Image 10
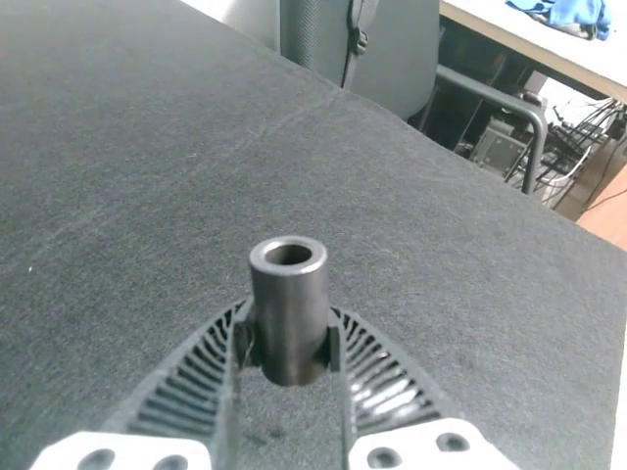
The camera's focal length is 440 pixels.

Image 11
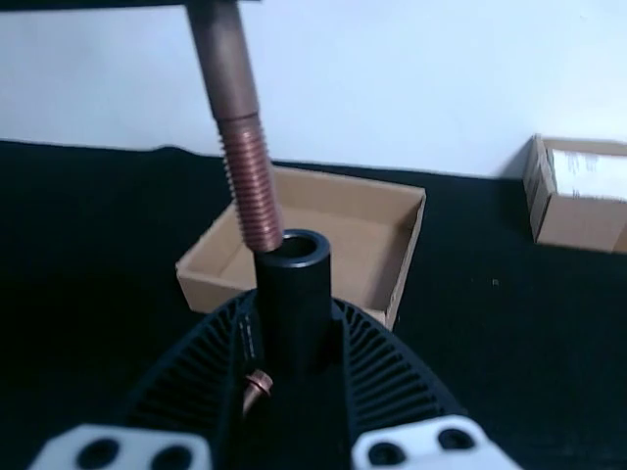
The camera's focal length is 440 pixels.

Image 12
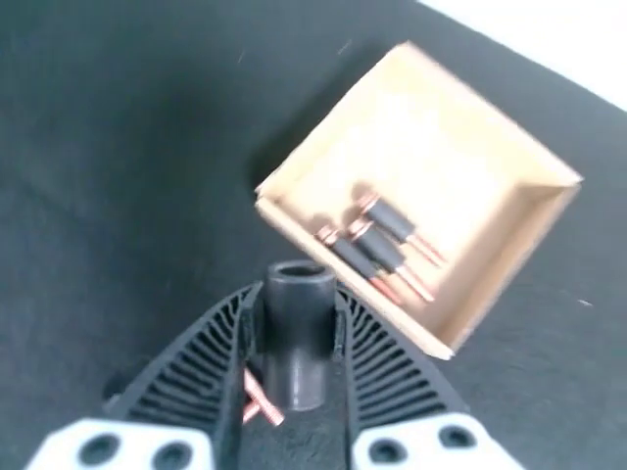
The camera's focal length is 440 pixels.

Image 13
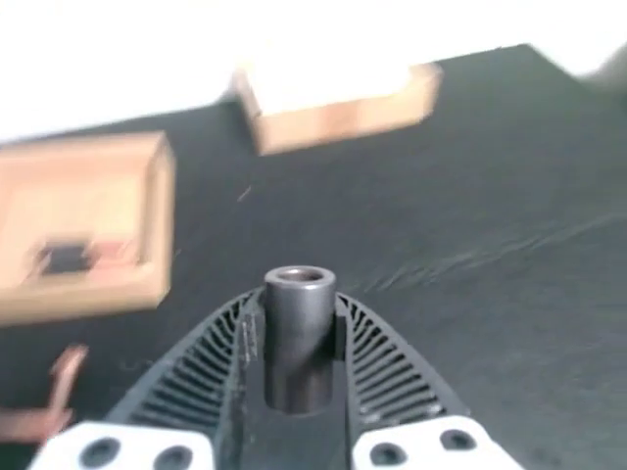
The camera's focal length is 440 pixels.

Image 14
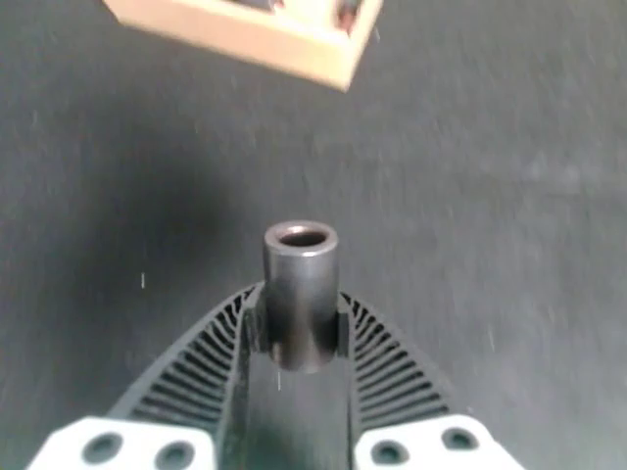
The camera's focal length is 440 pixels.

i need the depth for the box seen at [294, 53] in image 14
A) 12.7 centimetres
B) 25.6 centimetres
B) 25.6 centimetres

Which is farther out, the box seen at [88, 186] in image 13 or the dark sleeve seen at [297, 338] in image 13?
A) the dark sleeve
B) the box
B) the box

